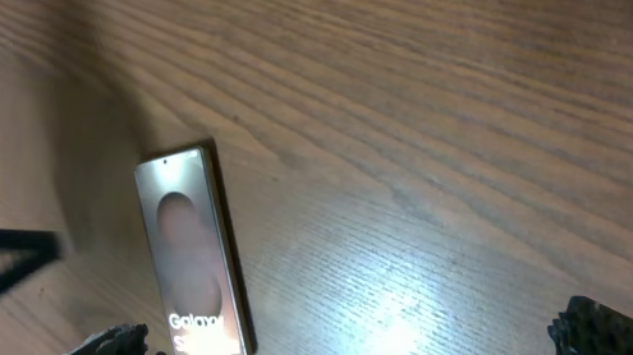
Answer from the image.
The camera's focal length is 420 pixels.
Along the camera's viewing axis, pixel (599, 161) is 7.8 inches out.
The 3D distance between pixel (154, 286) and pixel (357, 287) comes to 7.2 inches.
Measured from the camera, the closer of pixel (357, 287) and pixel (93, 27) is pixel (357, 287).
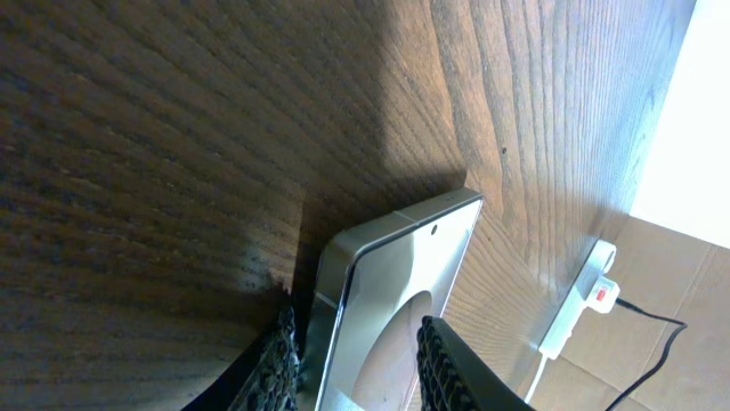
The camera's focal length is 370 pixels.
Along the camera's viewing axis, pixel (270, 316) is 3.7 inches out.
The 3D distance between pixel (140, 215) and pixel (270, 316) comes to 1.8 inches.
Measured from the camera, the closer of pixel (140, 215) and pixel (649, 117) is pixel (140, 215).
